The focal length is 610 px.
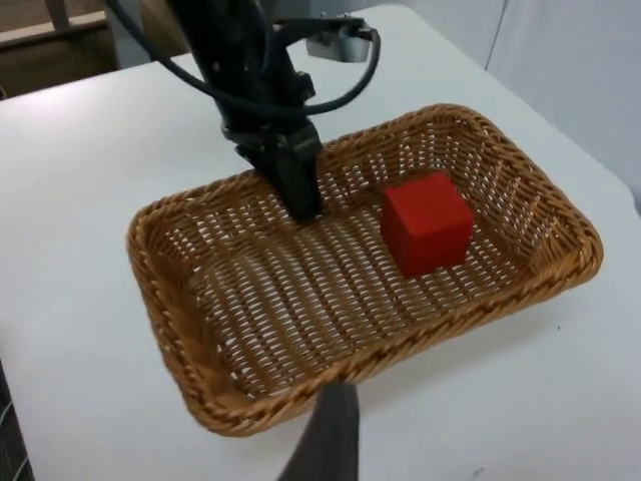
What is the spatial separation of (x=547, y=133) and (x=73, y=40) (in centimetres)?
191.2

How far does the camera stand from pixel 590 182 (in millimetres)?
738

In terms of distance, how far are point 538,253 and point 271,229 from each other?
24.1 centimetres

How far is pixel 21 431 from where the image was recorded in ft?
1.649

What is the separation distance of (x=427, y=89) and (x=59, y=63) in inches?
66.04

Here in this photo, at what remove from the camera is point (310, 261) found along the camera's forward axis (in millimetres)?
585

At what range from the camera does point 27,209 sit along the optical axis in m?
0.654

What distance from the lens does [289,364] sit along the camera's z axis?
518mm

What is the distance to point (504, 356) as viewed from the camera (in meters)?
0.576

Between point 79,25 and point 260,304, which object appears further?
point 79,25

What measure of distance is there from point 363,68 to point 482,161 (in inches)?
13.16

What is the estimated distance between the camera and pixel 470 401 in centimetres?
54.5

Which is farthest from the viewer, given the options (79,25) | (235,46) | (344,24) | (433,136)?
(79,25)

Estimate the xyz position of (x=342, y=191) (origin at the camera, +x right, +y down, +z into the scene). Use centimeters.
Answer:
(2.3, -6.6, 60.5)

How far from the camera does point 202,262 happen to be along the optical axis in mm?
574

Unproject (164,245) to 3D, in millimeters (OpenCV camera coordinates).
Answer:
(-134, -11, 532)

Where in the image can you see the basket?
[181,332]

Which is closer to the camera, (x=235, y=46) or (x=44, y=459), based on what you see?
(x=235, y=46)
